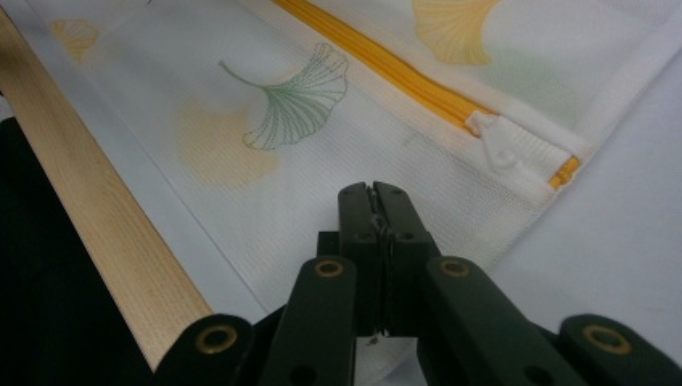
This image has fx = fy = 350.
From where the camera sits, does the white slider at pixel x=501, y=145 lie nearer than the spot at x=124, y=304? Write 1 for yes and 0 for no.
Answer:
1
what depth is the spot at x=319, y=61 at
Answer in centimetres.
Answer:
14.3 cm
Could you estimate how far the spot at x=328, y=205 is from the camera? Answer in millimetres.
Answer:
116 mm
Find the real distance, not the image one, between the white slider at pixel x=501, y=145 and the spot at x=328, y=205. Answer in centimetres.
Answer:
5.8 cm
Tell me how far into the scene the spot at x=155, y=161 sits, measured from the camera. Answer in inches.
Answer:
5.5 in
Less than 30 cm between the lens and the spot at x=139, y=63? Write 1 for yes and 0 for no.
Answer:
1
